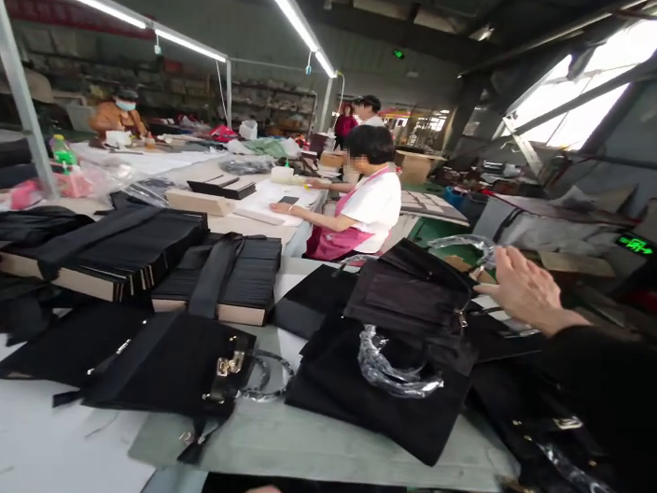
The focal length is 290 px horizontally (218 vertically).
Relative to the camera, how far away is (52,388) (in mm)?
453

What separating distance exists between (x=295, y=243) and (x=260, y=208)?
0.355m

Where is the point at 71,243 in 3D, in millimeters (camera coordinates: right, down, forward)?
(-559, -11, 620)

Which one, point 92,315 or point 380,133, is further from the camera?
point 380,133

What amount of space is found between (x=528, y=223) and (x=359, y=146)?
2.596 m

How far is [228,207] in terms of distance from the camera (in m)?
1.260

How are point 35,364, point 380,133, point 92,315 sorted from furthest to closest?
point 380,133 > point 92,315 > point 35,364

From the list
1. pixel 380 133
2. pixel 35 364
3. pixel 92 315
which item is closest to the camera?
pixel 35 364

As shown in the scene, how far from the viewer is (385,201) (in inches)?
49.51

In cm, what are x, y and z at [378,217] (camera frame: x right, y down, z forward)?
(22.1, -17.7, 128.7)

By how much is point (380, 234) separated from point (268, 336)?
3.031 ft

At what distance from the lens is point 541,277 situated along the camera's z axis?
1.357ft

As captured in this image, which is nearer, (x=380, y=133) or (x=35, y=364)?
(x=35, y=364)

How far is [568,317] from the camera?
0.344 m

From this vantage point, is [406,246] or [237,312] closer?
[237,312]

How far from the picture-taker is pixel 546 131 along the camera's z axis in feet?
18.501

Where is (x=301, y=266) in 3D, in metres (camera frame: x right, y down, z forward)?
(-0.081, 0.074, 0.849)

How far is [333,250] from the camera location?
1.466 metres

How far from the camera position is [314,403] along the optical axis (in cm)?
48.3

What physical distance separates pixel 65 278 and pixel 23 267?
2.82 inches

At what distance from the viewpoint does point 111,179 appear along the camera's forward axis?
3.408ft

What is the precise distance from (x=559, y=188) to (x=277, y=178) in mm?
4432

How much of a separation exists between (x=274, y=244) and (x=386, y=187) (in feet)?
2.156
